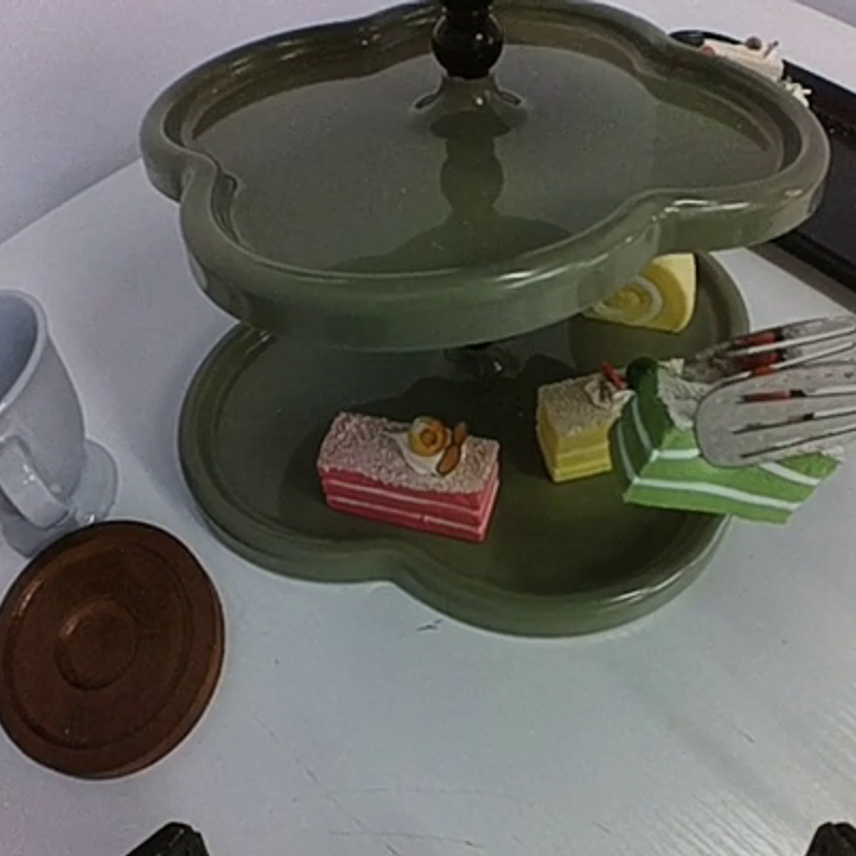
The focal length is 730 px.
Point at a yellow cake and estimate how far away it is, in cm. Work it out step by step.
Position in the image: (579, 410)
Edges: (584, 376), (584, 477)
Span in the image = 477 − 376 = 101 px
True span ≈ 4.1 cm
Depth = focal length × true span ÷ span in the image = 730 × 4.1 ÷ 101 = 29.6 cm
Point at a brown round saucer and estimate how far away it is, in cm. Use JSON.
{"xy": [109, 628], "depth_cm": 26.0}
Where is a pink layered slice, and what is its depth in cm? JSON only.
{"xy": [370, 481], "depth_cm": 26.8}
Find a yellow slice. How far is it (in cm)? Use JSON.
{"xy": [654, 299], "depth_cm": 33.8}
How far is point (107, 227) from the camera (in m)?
0.411
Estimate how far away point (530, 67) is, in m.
0.252
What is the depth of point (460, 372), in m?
0.332
